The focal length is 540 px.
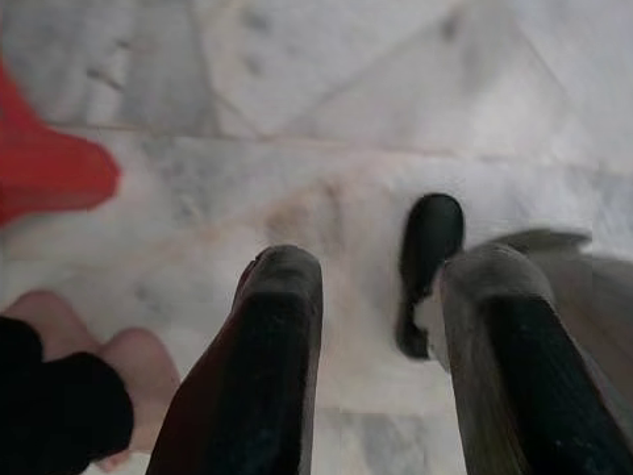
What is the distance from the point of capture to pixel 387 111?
61.2cm

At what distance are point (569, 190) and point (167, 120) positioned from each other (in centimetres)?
47.7

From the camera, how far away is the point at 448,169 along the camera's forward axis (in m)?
0.611

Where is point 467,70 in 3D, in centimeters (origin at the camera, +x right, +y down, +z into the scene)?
(17.6, -19.4, 60.7)

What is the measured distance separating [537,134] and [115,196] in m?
0.499

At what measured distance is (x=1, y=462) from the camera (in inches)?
13.85

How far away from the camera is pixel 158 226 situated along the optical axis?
63.3 cm

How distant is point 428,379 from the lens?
2.050ft

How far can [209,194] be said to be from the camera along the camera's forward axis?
628mm

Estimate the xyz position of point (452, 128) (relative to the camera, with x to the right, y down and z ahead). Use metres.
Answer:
(0.157, -0.127, 0.609)

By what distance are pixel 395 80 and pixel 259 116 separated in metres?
0.163

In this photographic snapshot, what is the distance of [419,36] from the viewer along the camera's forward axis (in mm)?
609

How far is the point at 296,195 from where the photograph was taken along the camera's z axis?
62.2 cm

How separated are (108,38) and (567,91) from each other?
539 millimetres

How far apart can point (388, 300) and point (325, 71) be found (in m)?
0.277

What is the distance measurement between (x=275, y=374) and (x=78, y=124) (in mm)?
653

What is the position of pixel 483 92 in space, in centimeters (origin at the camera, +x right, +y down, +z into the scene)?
(19.4, -16.8, 60.7)

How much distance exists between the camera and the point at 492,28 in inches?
23.83
